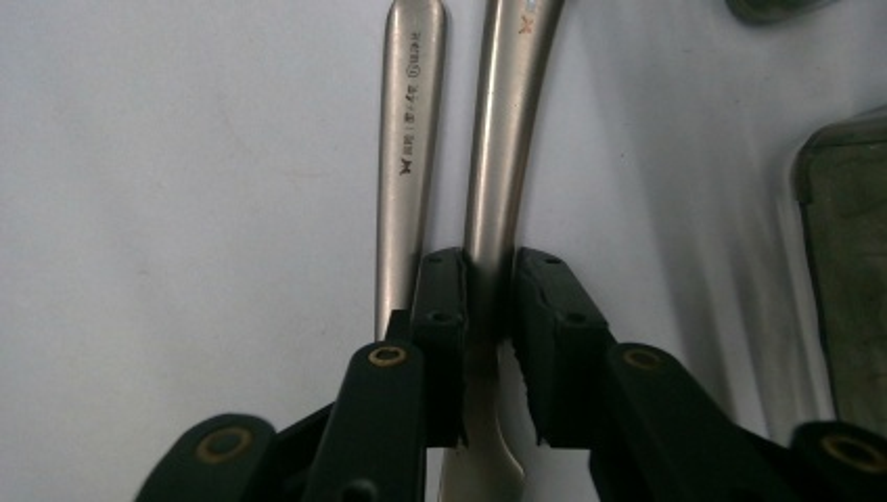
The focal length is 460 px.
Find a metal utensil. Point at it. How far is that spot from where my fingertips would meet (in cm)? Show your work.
Where the fingertips would meet: pixel (479, 277), depth ≈ 11.2 cm
Metal utensil: pixel (402, 164), depth ≈ 9.9 cm
Forward = object depth − fingertip depth = 9.9 − 11.2 = -1.3 cm
Right of the fingertips ≈ -1.8 cm
Down from the fingertips ≈ -2.5 cm
Distance = √(forward² + right² + down²) = √((-1.3)² + (-1.8)² + (-2.5)²) = 3.3 cm
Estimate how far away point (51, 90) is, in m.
0.100
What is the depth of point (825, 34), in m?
0.095
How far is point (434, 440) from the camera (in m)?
0.071
